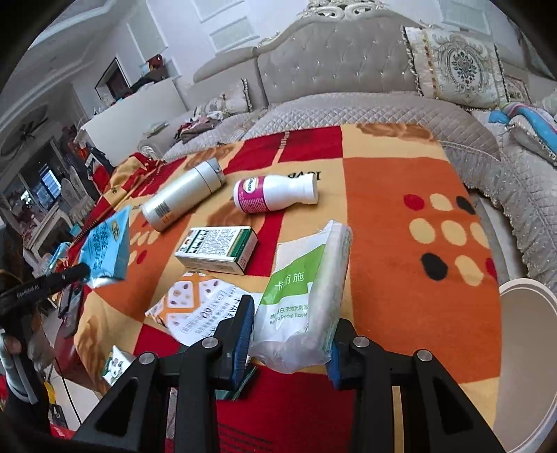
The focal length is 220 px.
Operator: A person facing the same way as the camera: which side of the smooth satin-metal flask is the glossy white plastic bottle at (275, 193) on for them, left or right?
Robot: right
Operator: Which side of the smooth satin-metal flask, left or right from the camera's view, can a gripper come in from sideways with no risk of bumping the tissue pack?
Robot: left
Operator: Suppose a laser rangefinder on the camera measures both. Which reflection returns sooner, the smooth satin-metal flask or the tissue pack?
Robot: the tissue pack
